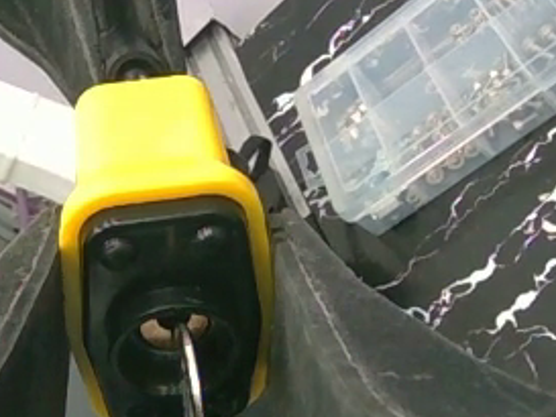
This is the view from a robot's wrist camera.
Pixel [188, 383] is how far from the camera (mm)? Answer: 121
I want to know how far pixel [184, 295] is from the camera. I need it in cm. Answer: 12.0
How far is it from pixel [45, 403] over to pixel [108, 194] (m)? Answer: 0.028
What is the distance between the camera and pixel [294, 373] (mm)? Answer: 111
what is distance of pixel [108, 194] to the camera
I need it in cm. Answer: 11.7
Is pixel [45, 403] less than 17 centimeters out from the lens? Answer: yes
